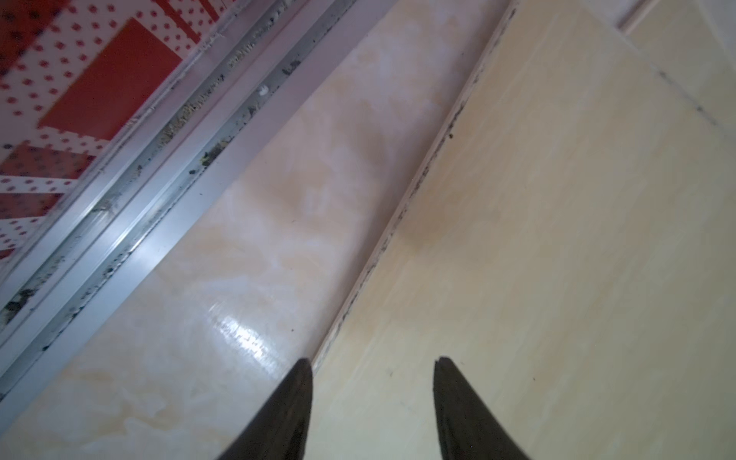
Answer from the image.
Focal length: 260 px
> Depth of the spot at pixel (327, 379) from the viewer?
Relative to the camera, the spot at pixel (327, 379) sits at a depth of 0.146 m.
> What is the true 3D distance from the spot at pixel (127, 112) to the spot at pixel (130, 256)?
The spot at pixel (127, 112) and the spot at pixel (130, 256) sit about 0.085 m from each other.
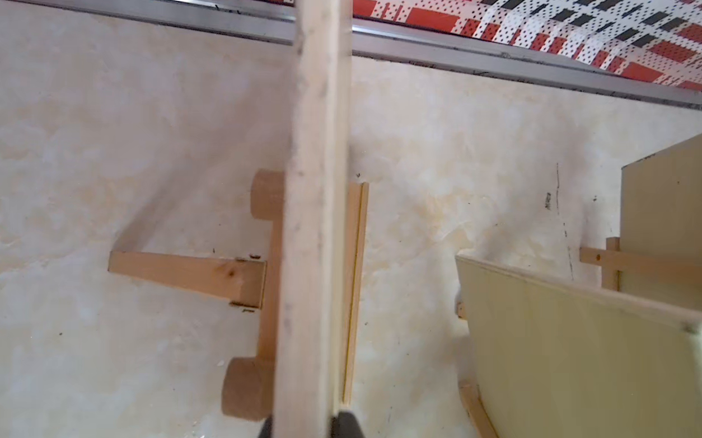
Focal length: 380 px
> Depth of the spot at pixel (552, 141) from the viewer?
Relative to the camera, the spot at pixel (552, 141) sits at a depth of 0.536 m.
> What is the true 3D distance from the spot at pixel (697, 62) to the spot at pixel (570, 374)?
The spot at pixel (697, 62) and the spot at pixel (570, 374) sit about 0.649 m from each other.
